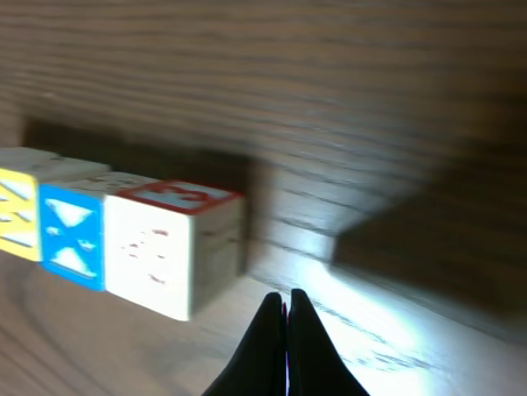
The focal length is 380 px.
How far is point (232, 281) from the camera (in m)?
0.123
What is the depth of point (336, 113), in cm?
10.4
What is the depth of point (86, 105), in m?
0.146
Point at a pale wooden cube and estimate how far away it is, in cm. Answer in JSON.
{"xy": [172, 219], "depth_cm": 9.7}
